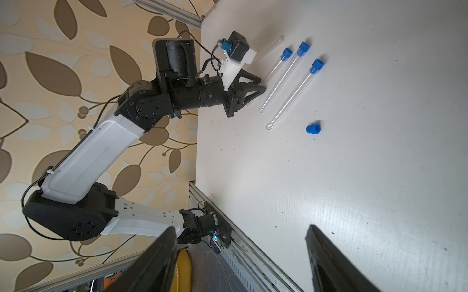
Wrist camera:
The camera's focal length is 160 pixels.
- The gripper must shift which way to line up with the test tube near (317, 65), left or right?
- right
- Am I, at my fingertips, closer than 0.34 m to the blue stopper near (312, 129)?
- yes
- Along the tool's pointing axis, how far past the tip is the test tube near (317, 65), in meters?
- 0.237 m
